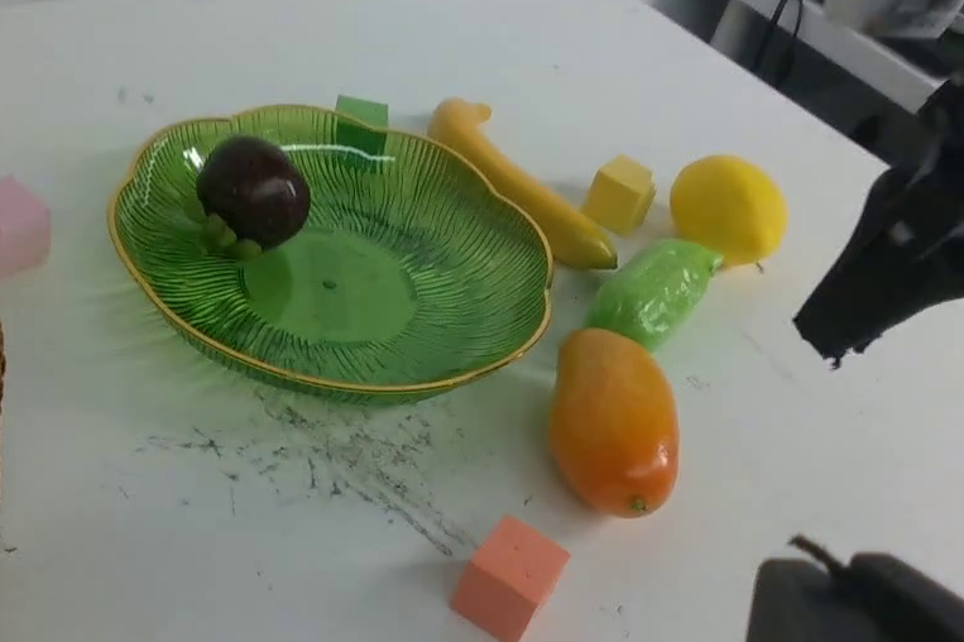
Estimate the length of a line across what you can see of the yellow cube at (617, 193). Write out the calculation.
True size ≈ 4.3 cm
Opposite edges: (593, 181), (649, 209)
Apparent size = √((649 - 593)² + (209 - 181)²) = 63 px
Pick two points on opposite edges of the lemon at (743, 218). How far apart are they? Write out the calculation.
True size ≈ 8.3 cm
Opposite edges: (678, 174), (780, 243)
Apparent size = √((780 - 678)² + (243 - 174)²) = 123 px
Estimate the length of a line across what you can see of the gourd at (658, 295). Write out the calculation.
True size ≈ 4.9 cm
Opposite edges: (621, 268), (687, 317)
Apparent size = √((687 - 621)² + (317 - 268)²) = 82 px
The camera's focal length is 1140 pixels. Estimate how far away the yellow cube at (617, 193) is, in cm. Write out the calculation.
Depth = focal length × true size / apparent size = 1140 × 4.3 / 63 = 77.8 cm
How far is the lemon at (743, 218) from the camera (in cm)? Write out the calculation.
Depth = focal length × true size / apparent size = 1140 × 8.3 / 123 = 76.9 cm
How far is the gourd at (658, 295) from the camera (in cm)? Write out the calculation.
Depth = focal length × true size / apparent size = 1140 × 4.9 / 82 = 68.1 cm
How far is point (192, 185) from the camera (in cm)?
66.7
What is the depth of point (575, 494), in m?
0.596
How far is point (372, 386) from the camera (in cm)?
57.0
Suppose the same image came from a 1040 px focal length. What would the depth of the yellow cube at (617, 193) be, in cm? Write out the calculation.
Depth = focal length × true size / apparent size = 1040 × 4.3 / 63 = 71.0 cm
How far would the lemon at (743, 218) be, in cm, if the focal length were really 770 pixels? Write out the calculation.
Depth = focal length × true size / apparent size = 770 × 8.3 / 123 = 52.0 cm
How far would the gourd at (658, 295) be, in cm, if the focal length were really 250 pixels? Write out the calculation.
Depth = focal length × true size / apparent size = 250 × 4.9 / 82 = 14.9 cm
